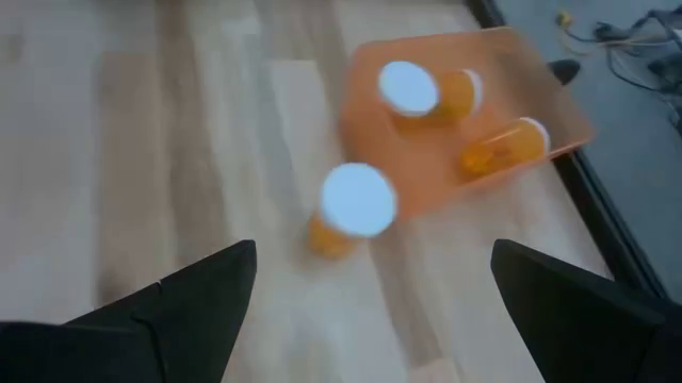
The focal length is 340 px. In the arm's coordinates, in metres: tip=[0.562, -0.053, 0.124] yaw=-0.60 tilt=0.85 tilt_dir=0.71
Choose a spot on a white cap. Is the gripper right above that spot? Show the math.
White cap: at (358, 200)
Spot straight below the gripper: (299, 306)
Error right in the picture: about 0.017 m
Error up in the picture: about 0.051 m
Picture right, in the arm's axes = (cos(yaw), sin(yaw)) = (cos(-0.60), sin(-0.60)) = (0.825, -0.565)
Picture up, in the arm's axes = (-sin(yaw), cos(yaw)) = (0.565, 0.825)
Move = error right * picture right + error up * picture up = 0.017 * (0.825, -0.565) + 0.051 * (0.565, 0.825) = (0.043, 0.032) m
Target = tip + move = (0.562, -0.053) + (0.043, 0.032) = (0.605, -0.021) m
Distance to move = sqrt(0.043^2 + 0.032^2) = 0.054 m
Lined up (within 0.02 m)? 0.054 >= 0.02, so no
